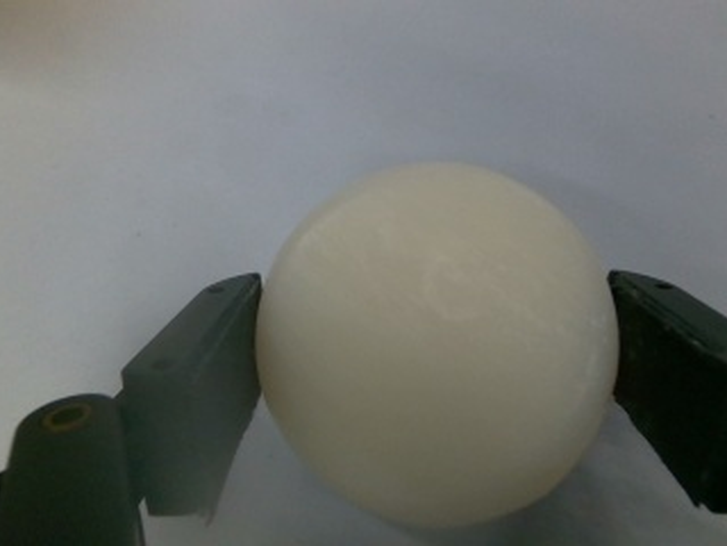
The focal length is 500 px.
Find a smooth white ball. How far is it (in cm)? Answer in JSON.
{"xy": [439, 333], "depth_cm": 7.3}
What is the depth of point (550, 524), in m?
0.11
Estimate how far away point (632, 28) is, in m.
0.14
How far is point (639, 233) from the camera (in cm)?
12.4
